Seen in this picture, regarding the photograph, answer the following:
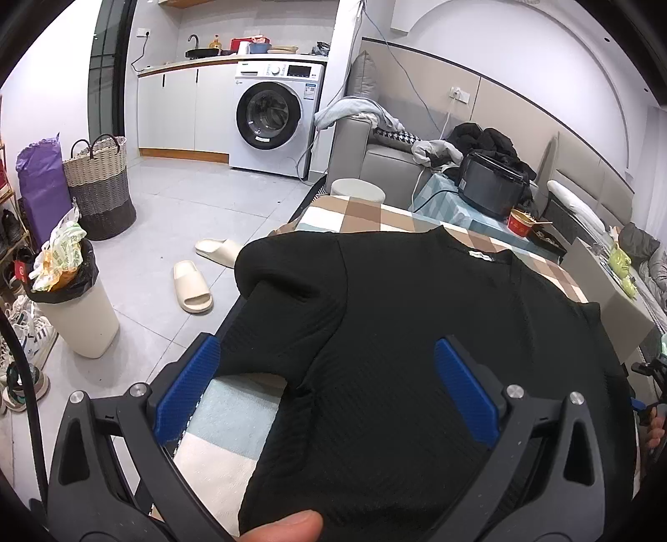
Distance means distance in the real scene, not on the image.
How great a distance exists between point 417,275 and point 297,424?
25.2 centimetres

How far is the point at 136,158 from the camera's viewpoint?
180.1cm

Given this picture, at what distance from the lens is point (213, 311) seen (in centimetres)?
79.9

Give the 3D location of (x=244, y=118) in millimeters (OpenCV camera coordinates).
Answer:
(-546, -963, 1473)

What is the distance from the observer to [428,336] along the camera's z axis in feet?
0.861

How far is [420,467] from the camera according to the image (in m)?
0.150

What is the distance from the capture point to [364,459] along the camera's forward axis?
15.4cm

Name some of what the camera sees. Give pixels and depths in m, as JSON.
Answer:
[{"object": "checked cloth", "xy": [375, 215], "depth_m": 0.517}]

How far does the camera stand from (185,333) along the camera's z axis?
2.344 ft

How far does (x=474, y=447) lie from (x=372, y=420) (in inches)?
4.26

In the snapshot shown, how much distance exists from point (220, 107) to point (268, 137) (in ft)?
1.625

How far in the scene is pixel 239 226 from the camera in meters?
1.220

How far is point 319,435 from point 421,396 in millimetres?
100

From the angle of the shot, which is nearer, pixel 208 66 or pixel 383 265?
pixel 383 265

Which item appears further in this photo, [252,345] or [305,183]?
[305,183]

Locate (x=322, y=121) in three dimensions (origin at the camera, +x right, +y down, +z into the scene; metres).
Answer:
(-0.029, -0.792, 1.303)

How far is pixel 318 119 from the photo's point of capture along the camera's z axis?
1.308m

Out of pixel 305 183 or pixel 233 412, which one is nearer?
pixel 233 412
